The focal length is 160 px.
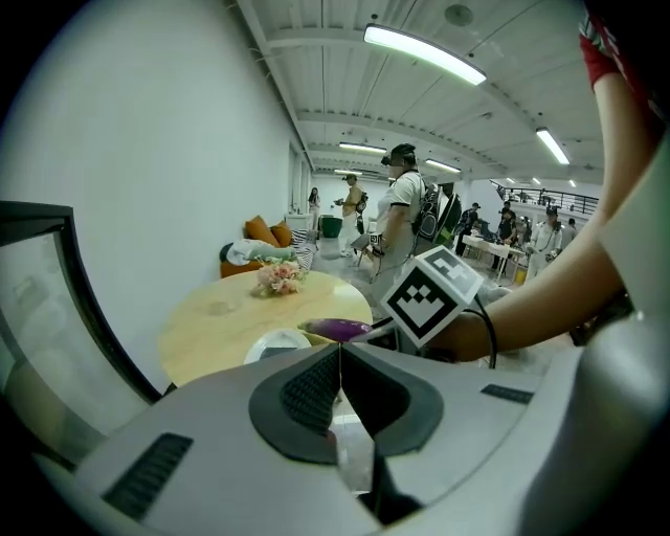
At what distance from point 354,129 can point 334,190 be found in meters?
2.041

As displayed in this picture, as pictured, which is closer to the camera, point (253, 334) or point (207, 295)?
point (253, 334)

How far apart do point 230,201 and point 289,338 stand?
1444mm

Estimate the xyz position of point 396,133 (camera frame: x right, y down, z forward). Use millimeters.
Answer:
(1181, -2696, 2585)

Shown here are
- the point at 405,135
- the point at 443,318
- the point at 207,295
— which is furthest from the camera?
the point at 405,135

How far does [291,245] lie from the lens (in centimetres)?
226.3

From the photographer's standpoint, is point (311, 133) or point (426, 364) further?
point (311, 133)

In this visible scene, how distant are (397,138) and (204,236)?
427.1cm

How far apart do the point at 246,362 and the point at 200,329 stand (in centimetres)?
18.7

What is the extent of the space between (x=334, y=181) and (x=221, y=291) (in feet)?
16.770

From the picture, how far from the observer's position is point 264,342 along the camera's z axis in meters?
0.278

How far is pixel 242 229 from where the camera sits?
147.1 centimetres

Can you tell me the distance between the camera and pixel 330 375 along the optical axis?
0.089 metres

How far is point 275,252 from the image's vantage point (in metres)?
1.230

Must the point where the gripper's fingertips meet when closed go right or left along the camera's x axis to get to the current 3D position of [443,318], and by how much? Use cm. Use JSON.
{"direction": "right", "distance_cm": 8.4}

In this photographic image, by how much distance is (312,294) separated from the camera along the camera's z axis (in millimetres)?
499

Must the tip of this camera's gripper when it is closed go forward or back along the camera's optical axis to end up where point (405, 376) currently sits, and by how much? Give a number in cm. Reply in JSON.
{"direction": "back", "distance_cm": 5.3}

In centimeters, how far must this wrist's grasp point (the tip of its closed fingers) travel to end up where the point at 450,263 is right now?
12.3

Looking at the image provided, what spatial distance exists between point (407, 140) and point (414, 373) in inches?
180.55

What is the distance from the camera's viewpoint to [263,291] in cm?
46.6

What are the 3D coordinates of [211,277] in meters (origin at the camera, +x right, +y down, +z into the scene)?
(-0.981, 0.101, 1.038)

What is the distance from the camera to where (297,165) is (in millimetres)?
3650

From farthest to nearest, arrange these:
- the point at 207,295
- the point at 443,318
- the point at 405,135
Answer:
the point at 405,135
the point at 207,295
the point at 443,318

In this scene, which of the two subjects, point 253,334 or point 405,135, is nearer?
point 253,334

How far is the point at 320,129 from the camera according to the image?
2.991 meters

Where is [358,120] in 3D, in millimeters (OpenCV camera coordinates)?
(388, -2793, 2427)

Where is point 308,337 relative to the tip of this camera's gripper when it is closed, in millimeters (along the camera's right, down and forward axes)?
(-72, 101, 205)
